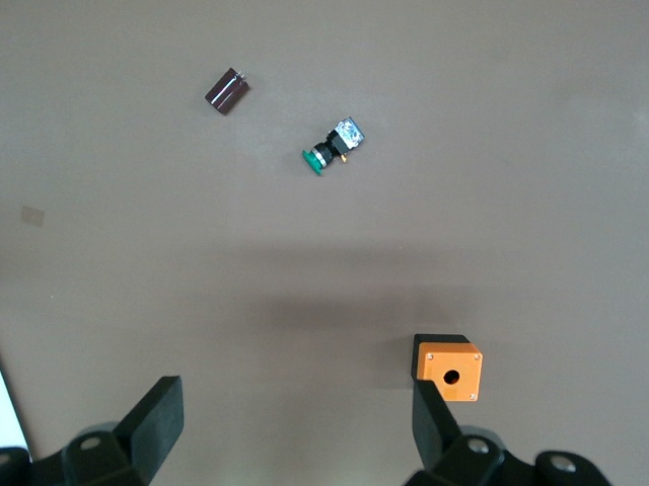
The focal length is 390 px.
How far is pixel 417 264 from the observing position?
1.836ft

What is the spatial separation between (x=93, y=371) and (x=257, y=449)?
0.273 meters

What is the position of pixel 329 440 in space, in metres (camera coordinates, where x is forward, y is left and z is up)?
(0.607, -0.003, -0.306)

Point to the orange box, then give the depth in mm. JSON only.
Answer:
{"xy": [447, 371], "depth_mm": 527}

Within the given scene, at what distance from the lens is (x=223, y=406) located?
593 millimetres

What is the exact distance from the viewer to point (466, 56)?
51.0 centimetres

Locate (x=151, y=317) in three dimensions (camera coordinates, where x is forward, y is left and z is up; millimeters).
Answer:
(566, 254, -106)

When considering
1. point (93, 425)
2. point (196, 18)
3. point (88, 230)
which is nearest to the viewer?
point (196, 18)

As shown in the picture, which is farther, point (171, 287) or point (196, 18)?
point (171, 287)

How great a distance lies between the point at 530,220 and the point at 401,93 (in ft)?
0.834

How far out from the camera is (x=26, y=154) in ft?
1.714

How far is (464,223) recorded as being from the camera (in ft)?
1.805

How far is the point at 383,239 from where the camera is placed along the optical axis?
1.811 feet

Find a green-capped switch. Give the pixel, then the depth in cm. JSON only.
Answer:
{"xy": [330, 152], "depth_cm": 50.9}

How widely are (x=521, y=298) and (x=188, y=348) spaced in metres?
0.495

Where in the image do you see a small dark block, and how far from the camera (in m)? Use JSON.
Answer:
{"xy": [227, 91], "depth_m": 0.491}

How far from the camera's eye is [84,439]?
0.109m

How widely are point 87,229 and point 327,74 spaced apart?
15.37 inches

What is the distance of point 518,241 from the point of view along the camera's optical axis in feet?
1.826

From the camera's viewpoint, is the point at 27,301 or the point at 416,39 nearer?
the point at 416,39
